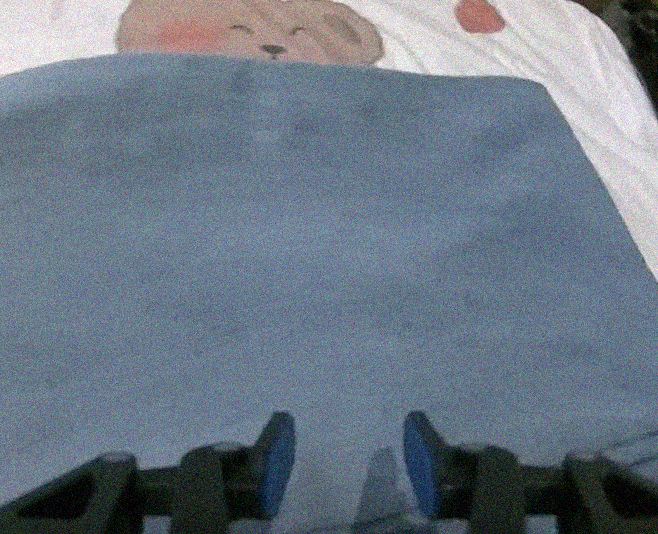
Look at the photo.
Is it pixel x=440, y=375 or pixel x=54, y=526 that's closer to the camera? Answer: Pixel x=54, y=526
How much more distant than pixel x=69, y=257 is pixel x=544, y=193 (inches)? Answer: 4.1 inches
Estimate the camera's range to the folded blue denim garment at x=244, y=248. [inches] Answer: 8.7 inches
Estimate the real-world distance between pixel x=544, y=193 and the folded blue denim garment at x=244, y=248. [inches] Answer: 7.6 inches
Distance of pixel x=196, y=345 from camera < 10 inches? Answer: Yes
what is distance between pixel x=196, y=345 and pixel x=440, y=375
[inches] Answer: 4.1 inches
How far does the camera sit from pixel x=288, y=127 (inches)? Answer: 10.2 inches
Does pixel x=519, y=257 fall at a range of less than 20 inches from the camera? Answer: Yes
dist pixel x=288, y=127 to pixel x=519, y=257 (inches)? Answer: 5.7 inches
